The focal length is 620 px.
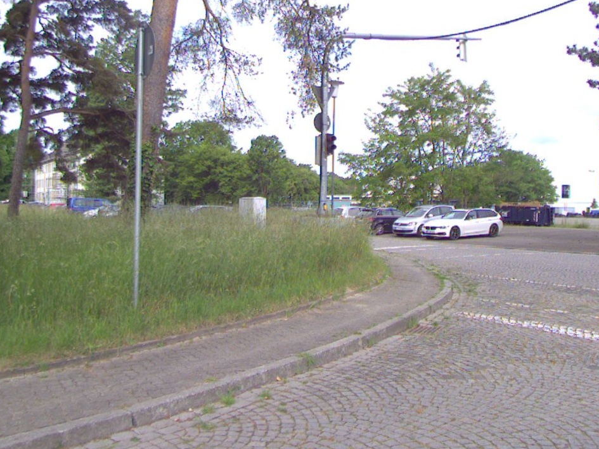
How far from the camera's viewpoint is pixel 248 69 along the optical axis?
51.5ft

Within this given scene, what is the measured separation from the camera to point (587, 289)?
39.5ft

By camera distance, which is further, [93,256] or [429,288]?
[429,288]

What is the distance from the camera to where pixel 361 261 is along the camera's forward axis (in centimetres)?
1280

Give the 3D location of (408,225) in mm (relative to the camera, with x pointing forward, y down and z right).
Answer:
(32311, 60, 5592)

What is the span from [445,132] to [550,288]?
29.2 m

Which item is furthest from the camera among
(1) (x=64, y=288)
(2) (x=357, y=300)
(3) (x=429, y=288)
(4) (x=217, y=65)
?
(4) (x=217, y=65)

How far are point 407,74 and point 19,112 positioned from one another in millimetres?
25558

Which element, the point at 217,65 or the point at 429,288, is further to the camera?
the point at 217,65

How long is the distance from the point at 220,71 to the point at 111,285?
30.8ft

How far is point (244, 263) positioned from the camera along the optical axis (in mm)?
8600

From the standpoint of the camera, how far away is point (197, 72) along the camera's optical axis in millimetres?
15296

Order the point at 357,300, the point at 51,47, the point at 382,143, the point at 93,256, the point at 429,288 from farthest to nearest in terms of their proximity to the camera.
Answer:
the point at 382,143, the point at 51,47, the point at 429,288, the point at 357,300, the point at 93,256

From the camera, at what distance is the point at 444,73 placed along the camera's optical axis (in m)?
41.1

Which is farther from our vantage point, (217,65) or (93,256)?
(217,65)

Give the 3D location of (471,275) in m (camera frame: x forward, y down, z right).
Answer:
(14.23, 1.10, 3.86)

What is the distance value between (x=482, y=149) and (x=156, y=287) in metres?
38.9

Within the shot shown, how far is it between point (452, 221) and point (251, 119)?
676 inches

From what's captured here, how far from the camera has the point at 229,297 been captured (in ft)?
26.4

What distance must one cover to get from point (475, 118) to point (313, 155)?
27608mm

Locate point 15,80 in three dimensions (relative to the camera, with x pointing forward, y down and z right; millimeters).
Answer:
(29006, -6588, -13497)

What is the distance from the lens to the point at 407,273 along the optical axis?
13.6 m

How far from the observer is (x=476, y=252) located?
773 inches
